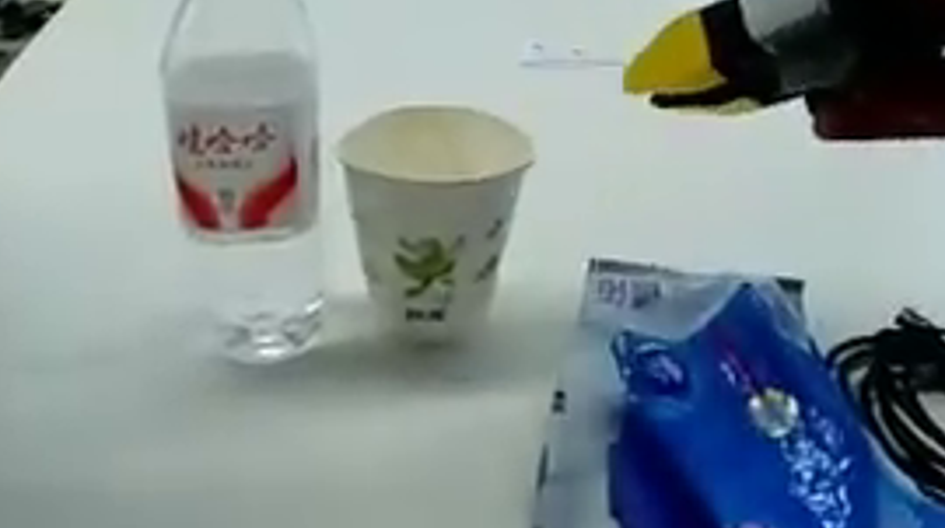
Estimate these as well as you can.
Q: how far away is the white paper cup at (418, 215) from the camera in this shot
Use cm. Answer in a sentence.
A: The camera is separated from the white paper cup at (418, 215) by 25.4 centimeters.
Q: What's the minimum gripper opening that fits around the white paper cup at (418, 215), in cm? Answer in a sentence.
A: The real-world width of the white paper cup at (418, 215) is close to 6.1 centimeters.
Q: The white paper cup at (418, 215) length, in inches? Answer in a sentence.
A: The estimated length of the white paper cup at (418, 215) is 3.6 inches.
